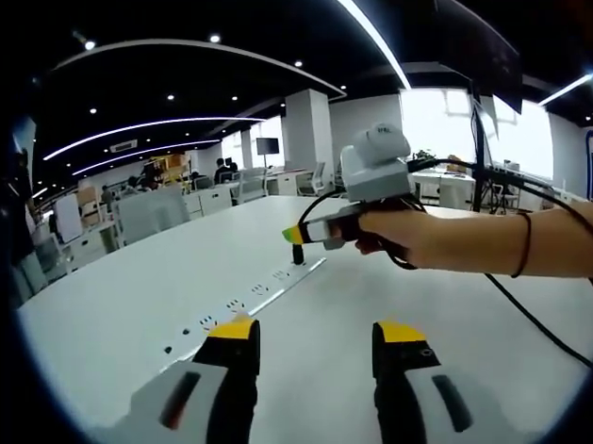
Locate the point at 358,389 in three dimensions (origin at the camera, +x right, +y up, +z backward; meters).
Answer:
(0.045, -0.130, -0.107)

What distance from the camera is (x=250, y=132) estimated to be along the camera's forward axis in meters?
5.600

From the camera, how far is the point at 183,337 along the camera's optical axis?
6.84 inches

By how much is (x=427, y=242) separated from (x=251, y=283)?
0.237 metres

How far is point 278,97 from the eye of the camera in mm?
4243

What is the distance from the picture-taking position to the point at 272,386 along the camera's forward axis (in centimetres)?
12.0

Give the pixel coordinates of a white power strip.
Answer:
(242, 308)

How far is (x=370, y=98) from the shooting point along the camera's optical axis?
3978mm

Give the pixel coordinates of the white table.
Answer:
[108, 297]

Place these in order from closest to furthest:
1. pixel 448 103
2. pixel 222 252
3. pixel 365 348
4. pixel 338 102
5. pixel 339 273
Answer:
pixel 365 348, pixel 339 273, pixel 222 252, pixel 448 103, pixel 338 102

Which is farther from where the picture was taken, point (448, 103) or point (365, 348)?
point (448, 103)

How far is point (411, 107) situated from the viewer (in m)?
3.321

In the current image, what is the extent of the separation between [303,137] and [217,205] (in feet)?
8.562

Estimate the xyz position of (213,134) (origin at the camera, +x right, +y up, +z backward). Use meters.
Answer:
(-2.698, 2.797, -5.540)

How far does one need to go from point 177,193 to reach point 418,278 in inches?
51.13

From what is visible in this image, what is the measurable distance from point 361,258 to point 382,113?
489.4 centimetres

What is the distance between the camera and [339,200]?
75.7 cm

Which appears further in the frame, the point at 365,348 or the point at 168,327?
the point at 168,327

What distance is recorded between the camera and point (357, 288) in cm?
23.7
